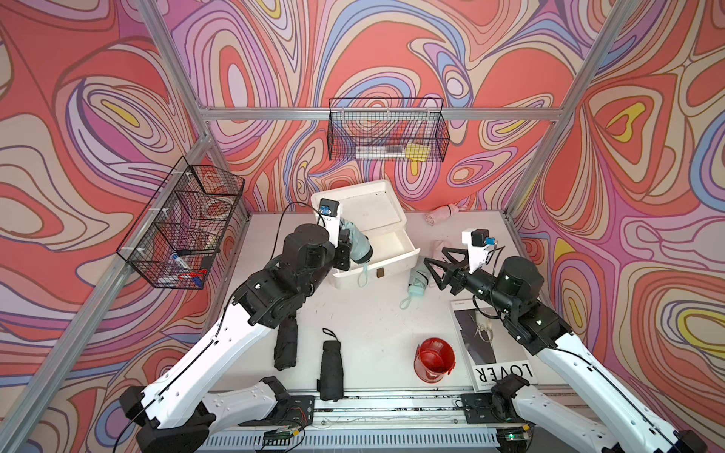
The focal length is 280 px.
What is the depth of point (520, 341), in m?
0.510
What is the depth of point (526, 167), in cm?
108.8
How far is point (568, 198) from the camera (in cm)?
90.5
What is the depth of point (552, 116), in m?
0.914
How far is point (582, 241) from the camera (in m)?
0.842
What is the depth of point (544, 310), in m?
0.522
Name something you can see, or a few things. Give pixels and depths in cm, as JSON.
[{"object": "red metal bucket", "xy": [435, 358], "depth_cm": 83.3}]
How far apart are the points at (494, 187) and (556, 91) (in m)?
0.393
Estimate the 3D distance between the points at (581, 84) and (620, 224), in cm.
44.0
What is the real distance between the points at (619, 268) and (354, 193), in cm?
77.2
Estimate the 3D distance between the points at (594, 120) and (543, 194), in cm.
29.7
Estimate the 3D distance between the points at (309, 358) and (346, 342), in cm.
11.9
